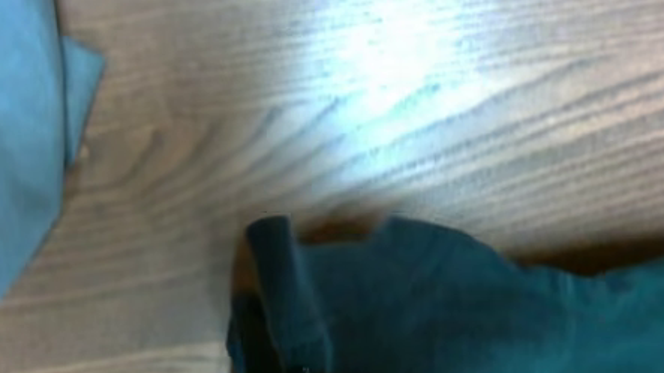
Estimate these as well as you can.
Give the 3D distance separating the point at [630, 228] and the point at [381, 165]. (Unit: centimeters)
15.0 cm

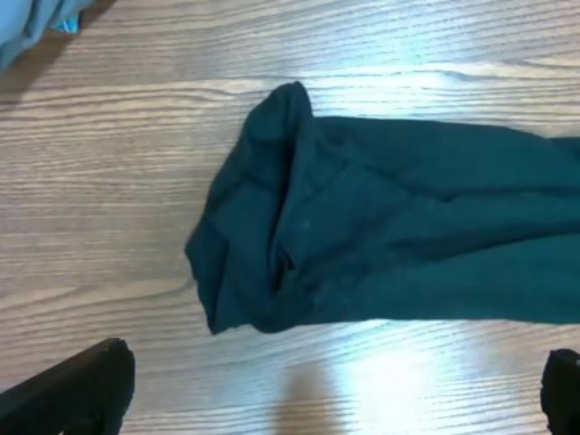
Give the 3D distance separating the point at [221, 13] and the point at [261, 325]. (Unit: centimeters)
25.8 cm

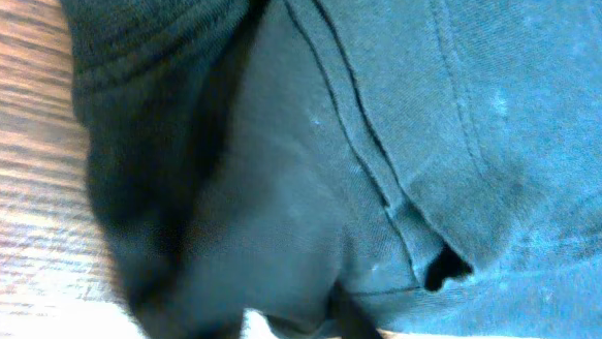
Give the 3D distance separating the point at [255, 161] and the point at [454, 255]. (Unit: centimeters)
7.7 cm

